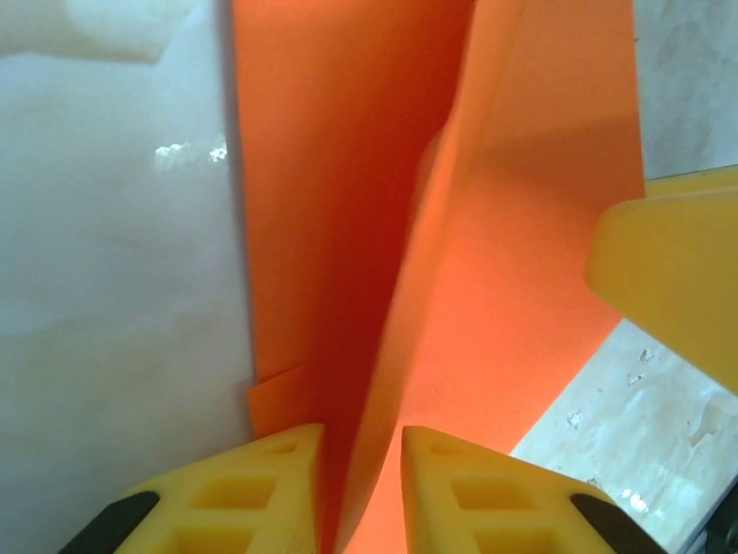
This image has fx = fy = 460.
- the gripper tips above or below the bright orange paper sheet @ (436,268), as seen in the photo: Below.
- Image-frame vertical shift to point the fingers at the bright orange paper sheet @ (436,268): Up.
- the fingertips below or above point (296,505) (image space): Above.
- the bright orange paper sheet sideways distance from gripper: Right 0.6 in.
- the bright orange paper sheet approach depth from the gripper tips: 0.8 in.
